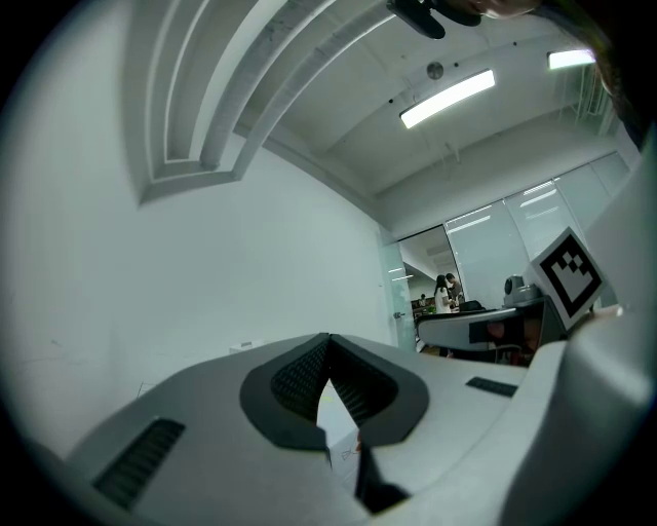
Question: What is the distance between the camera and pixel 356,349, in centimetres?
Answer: 8.1

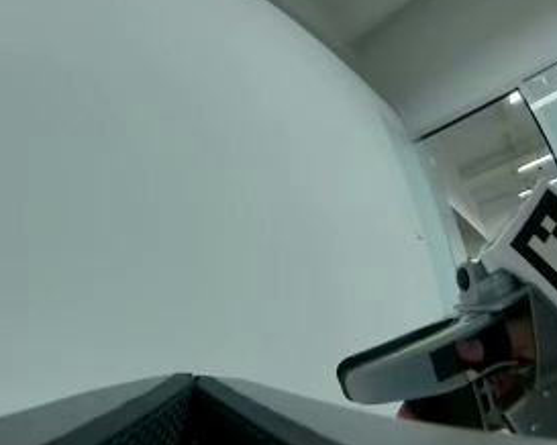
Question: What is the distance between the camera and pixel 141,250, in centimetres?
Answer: 45.0

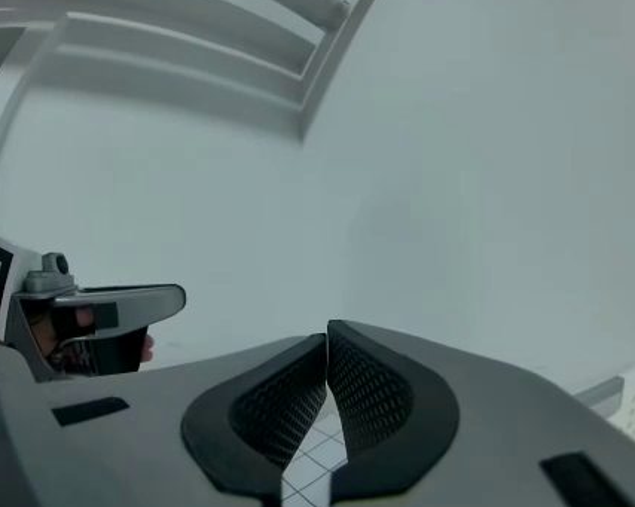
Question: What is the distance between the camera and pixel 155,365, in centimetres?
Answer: 47.7

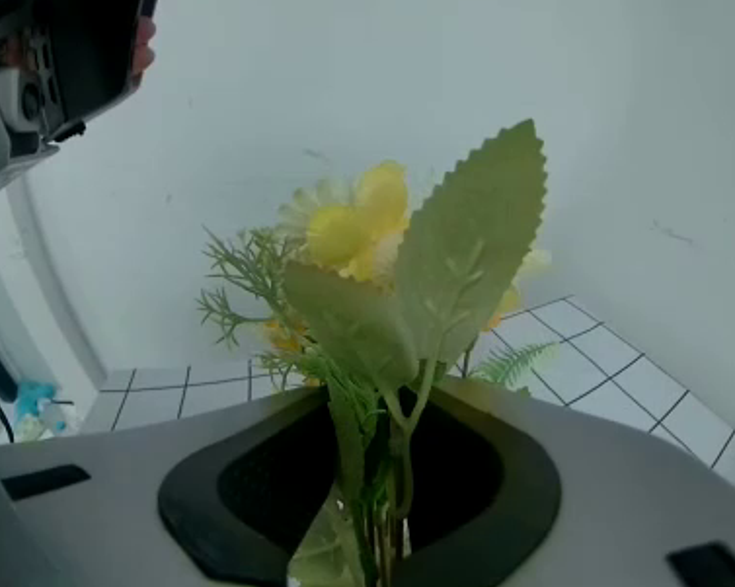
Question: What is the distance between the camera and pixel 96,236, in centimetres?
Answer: 41.4

